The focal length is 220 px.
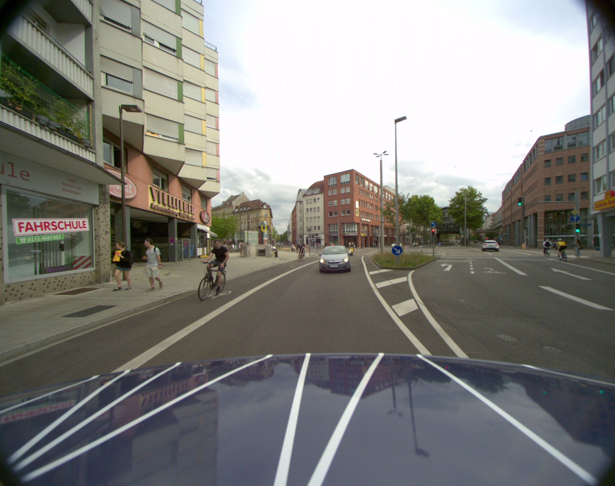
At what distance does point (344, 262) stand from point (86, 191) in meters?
11.1

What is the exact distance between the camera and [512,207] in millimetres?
65748

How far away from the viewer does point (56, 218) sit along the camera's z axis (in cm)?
738

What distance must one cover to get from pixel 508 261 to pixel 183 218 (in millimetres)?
27121

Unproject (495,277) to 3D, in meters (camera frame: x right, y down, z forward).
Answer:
(8.46, 1.46, 9.78)

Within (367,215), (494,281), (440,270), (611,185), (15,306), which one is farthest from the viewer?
(367,215)

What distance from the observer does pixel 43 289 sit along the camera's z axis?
6.19 m

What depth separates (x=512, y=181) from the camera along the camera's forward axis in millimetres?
65581

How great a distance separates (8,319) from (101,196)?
4997 mm

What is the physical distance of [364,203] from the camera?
220 ft

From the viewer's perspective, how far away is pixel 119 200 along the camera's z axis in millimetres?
10800

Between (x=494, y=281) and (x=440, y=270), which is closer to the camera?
(x=494, y=281)

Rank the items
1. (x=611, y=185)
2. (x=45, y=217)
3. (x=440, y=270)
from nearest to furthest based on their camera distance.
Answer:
(x=45, y=217) < (x=440, y=270) < (x=611, y=185)

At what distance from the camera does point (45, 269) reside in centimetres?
780

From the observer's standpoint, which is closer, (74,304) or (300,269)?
(74,304)

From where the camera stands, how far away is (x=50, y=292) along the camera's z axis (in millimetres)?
6428

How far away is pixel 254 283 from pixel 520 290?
9.93 m

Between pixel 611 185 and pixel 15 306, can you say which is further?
pixel 611 185

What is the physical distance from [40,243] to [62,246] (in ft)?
4.36

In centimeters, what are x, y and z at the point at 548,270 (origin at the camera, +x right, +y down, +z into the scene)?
(1379, 143, 1243)

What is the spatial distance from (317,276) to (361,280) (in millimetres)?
2583

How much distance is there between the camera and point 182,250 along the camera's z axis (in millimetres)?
20243

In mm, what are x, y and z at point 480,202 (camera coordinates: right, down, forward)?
(54987, -13846, 69221)
